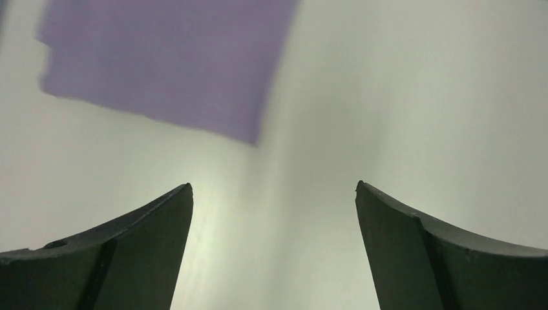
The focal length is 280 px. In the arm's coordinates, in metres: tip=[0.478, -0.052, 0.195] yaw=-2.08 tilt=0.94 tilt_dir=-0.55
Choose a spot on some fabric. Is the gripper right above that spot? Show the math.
Fabric: pixel (170, 61)
Where the gripper would land: (266, 180)
Gap right in the picture: about -0.110 m
Gap up in the picture: about 0.137 m
Picture right, in the arm's axes = (cos(yaw), sin(yaw)) = (cos(-2.08), sin(-2.08)) = (-0.487, -0.873)
Picture up, in the arm's axes = (-sin(yaw), cos(yaw)) = (0.873, -0.487)
Move = gap right * picture right + gap up * picture up = -0.110 * (-0.487, -0.873) + 0.137 * (0.873, -0.487) = (0.173, 0.029) m
Goal = tip + move = (0.478, -0.052) + (0.173, 0.029) = (0.651, -0.023) m
Distance to move = sqrt(0.173^2 + 0.029^2) = 0.175 m
Lined up (within 0.02 m)? 0.175 >= 0.02, so no
